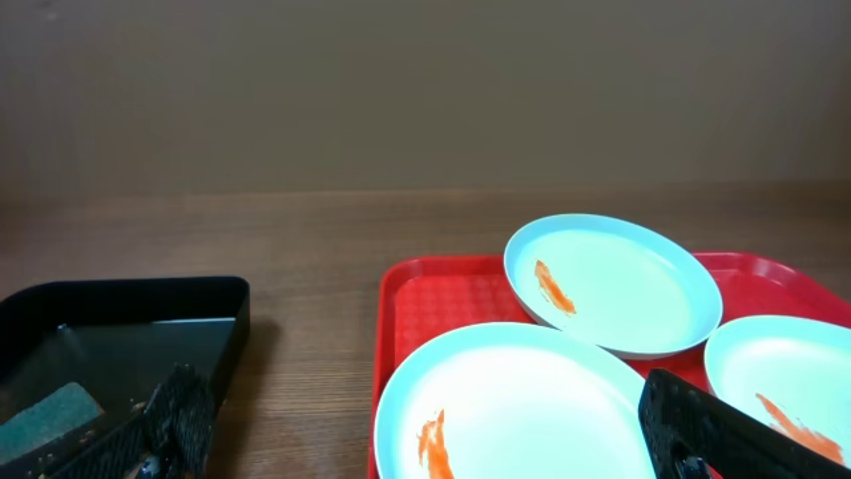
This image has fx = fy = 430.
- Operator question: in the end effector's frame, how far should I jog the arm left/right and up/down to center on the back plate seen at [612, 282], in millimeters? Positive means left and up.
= (-178, -145)
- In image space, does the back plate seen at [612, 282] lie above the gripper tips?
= yes
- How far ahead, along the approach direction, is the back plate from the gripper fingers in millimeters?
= 282
